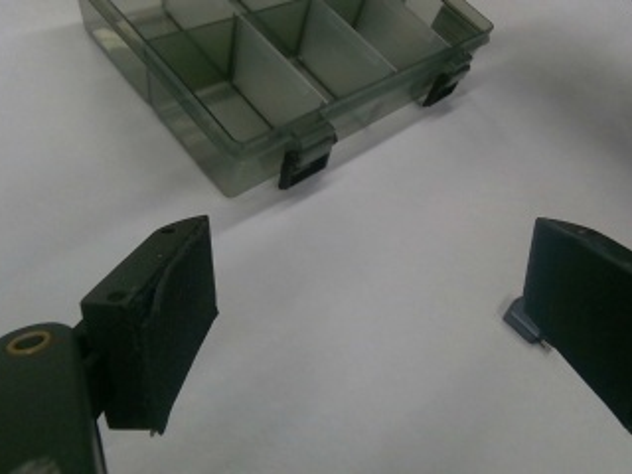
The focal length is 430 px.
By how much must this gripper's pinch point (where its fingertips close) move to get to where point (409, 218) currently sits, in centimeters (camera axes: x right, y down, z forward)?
(3.6, -1.6, 10.7)

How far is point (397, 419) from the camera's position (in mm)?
168

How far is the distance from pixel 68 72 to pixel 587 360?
238mm

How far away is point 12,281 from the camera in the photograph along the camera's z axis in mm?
156

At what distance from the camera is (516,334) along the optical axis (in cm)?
20.2

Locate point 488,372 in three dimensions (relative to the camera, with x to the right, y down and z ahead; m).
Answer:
(0.077, 0.060, 0.189)

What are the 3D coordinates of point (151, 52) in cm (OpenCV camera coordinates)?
(-6.7, -7.5, 17.4)

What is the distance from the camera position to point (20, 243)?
16.3 cm

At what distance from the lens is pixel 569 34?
36.6 cm

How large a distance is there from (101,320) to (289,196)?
5.77 inches

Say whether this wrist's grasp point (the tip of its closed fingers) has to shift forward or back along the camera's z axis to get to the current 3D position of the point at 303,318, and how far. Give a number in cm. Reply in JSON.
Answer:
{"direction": "forward", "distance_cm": 6.6}

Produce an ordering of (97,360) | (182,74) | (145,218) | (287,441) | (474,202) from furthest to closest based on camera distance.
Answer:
(474,202) > (182,74) > (145,218) > (287,441) > (97,360)

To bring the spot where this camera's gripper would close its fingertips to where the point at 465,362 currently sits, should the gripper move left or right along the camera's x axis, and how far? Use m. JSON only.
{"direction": "right", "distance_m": 0.053}

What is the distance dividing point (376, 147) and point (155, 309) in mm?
189

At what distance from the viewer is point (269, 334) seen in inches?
6.75

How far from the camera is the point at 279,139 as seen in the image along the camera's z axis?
17.5cm

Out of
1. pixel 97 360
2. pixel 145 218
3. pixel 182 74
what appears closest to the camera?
pixel 97 360

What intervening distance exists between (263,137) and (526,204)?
16.6 centimetres

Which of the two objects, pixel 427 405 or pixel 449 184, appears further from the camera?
pixel 449 184

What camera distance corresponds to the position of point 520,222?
240 millimetres

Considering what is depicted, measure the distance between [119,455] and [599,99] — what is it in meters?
0.387

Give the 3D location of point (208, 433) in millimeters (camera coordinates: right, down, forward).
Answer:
(-37, 68, 149)

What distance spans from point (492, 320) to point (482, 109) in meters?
0.151

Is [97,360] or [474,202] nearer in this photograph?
[97,360]

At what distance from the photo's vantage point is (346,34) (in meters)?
0.220

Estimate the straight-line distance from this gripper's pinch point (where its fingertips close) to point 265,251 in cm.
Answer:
8.4

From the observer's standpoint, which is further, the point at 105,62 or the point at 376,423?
the point at 105,62
